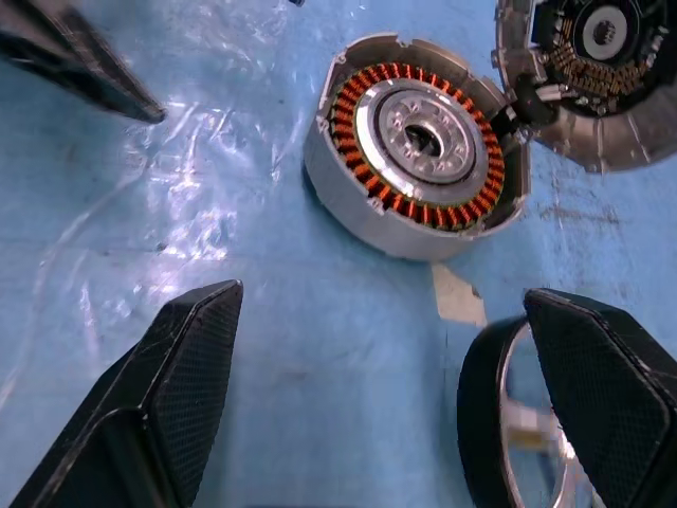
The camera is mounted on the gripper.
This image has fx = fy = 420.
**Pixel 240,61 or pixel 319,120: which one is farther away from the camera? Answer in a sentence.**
From the camera's viewpoint, the farther of pixel 240,61 and pixel 319,120 is pixel 240,61.

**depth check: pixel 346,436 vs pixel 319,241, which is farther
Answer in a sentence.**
Of the pair pixel 346,436 and pixel 319,241, the one farther out is pixel 319,241.

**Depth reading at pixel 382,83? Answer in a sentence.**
Pixel 382,83 lies at roughly 167 mm from the camera.

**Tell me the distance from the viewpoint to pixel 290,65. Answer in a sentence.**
The depth at pixel 290,65 is 194 mm.

